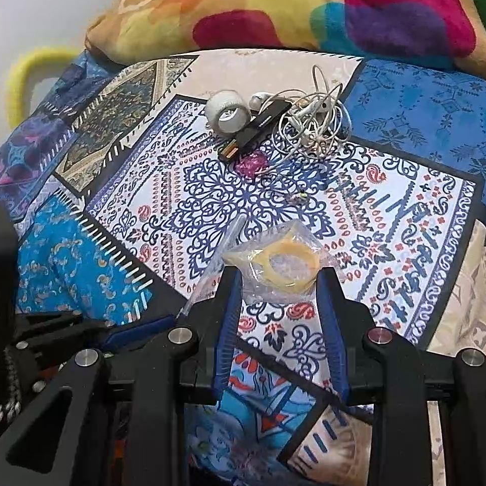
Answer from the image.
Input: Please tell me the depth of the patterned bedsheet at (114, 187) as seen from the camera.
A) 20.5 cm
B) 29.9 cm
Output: B
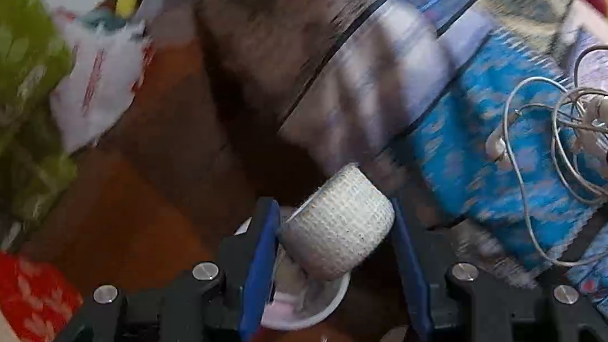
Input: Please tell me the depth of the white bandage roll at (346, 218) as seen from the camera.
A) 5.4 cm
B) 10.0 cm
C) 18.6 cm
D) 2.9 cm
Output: B
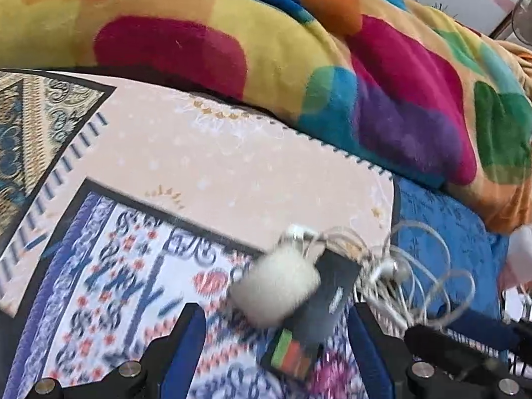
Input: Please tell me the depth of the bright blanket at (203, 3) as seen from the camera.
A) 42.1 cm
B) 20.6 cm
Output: B
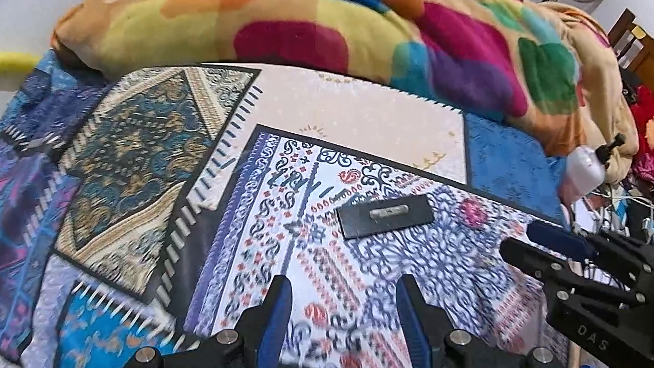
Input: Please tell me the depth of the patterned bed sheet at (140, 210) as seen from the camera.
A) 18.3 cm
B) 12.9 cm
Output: A
